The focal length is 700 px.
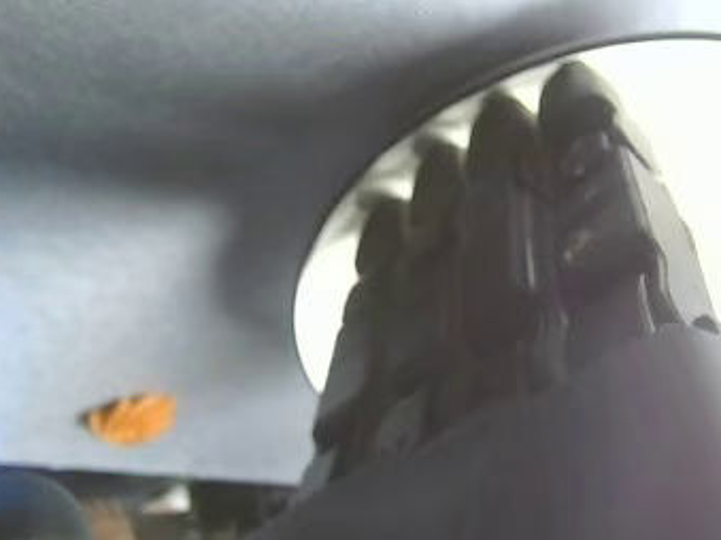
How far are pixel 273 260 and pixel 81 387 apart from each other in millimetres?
116

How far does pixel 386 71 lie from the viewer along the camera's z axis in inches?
6.53

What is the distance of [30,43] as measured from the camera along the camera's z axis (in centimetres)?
13.1

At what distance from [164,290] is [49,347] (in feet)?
0.172

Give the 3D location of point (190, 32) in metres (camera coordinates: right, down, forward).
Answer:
(-0.033, -0.045, 0.139)

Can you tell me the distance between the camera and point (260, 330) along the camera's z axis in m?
0.287

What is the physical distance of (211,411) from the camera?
0.373 metres

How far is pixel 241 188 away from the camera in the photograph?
0.192 metres

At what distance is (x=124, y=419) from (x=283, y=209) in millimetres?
167

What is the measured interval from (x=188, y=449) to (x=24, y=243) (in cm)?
27.4

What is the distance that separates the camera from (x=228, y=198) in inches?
7.66

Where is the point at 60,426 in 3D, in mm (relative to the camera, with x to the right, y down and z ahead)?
(-142, 74, 325)

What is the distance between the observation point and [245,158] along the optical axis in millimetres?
181

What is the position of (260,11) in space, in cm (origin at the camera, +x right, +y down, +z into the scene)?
(-1.9, -4.9, 14.0)

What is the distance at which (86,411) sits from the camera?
31.9cm

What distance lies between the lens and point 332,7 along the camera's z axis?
144mm
